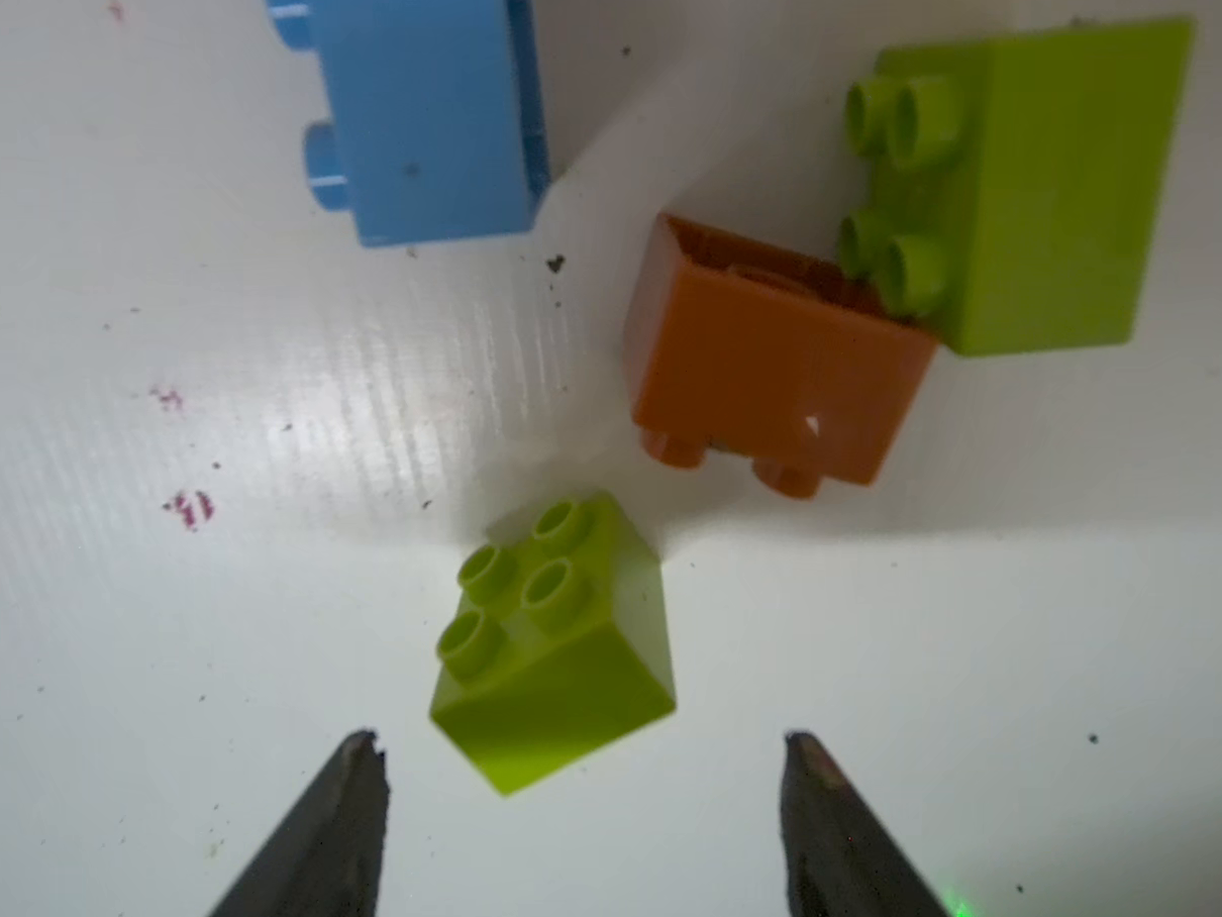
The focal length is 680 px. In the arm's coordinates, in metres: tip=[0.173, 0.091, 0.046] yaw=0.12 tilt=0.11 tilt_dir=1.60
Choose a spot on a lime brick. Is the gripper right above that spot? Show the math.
Lime brick: pixel (555, 641)
Going straight down, the gripper lands at: (581, 750)
Offset right in the picture ≈ -0.003 m
Offset up in the picture ≈ 0.017 m
Picture right, in the arm's axes = (cos(yaw), sin(yaw)) = (cos(0.12), sin(0.12)) = (0.993, 0.120)
Picture up, in the arm's axes = (-sin(yaw), cos(yaw)) = (-0.120, 0.993)
Move = offset right × picture right + offset up × picture up = -0.003 × (0.993, 0.120) + 0.017 × (-0.120, 0.993) = (-0.005, 0.017) m
Target = tip + move = (0.173, 0.091) + (-0.005, 0.017) = (0.168, 0.108) m
Length of the move = √((-0.005)² + 0.017²) = 0.018 m
Lined up (within 0.02 m)? 0.018 < 0.02, so yes
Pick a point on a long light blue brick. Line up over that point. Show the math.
Long light blue brick: pixel (425, 12)
Going straight down, the gripper lands at: (581, 750)
Offset right in the picture ≈ -0.016 m
Offset up in the picture ≈ 0.091 m
Picture right, in the arm's axes = (cos(yaw), sin(yaw)) = (cos(0.12), sin(0.12)) = (0.993, 0.120)
Picture up, in the arm's axes = (-sin(yaw), cos(yaw)) = (-0.120, 0.993)
Move = offset right × picture right + offset up × picture up = -0.016 × (0.993, 0.120) + 0.091 × (-0.120, 0.993) = (-0.027, 0.088) m
Target = tip + move = (0.173, 0.091) + (-0.027, 0.088) = (0.146, 0.179) m
Length of the move = √((-0.027)² + 0.088²) = 0.092 m
Lined up to begin with (within 0.02 m)? 0.092 ≥ 0.02, so no
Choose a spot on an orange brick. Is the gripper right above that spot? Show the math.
Orange brick: pixel (778, 359)
Going straight down, the gripper lands at: (581, 750)
Offset right in the picture ≈ 0.023 m
Offset up in the picture ≈ 0.058 m
Picture right, in the arm's axes = (cos(yaw), sin(yaw)) = (cos(0.12), sin(0.12)) = (0.993, 0.120)
Picture up, in the arm's axes = (-sin(yaw), cos(yaw)) = (-0.120, 0.993)
Move = offset right × picture right + offset up × picture up = 0.023 × (0.993, 0.120) + 0.058 × (-0.120, 0.993) = (0.016, 0.060) m
Target = tip + move = (0.173, 0.091) + (0.016, 0.060) = (0.189, 0.151) m
Length of the move = √(0.016² + 0.060²) = 0.062 m
Lined up (within 0.02 m)? 0.062 ≥ 0.02, so no
